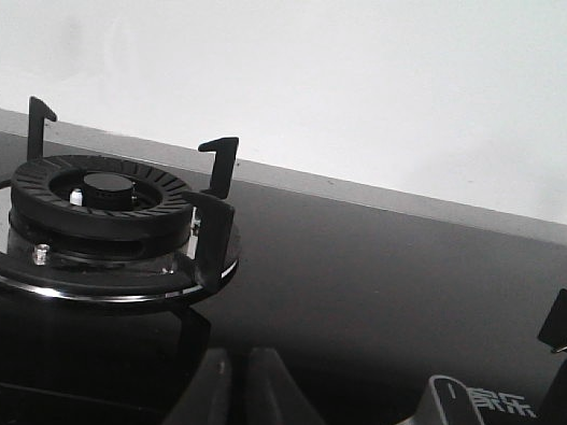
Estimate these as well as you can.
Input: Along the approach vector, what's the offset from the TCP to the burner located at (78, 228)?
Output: It's 168 millimetres.
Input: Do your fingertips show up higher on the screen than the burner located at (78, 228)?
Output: No.
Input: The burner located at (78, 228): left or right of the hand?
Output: Left.
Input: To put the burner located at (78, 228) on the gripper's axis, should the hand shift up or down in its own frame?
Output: It's down.
